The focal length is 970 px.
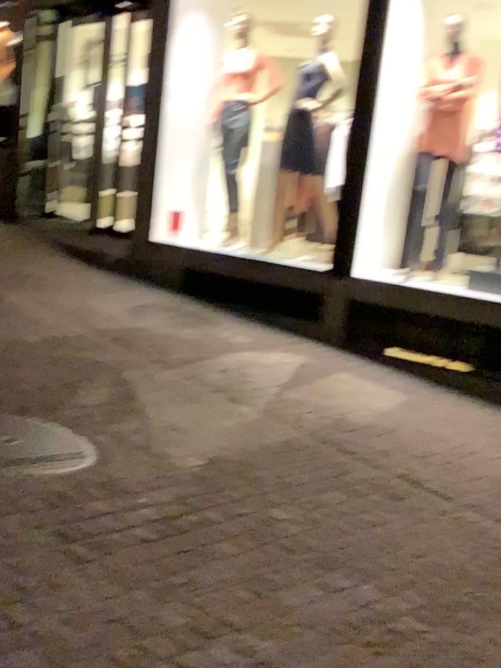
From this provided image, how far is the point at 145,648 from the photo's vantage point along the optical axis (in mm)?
2574

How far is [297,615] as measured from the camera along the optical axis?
301 cm

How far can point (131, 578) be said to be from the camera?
2987 mm

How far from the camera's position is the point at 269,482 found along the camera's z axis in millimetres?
4236

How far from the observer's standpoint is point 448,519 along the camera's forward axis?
171 inches

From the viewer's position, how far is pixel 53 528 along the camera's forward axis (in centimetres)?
321

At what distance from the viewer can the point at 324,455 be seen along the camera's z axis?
15.9 ft

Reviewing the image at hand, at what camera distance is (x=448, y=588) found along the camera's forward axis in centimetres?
354
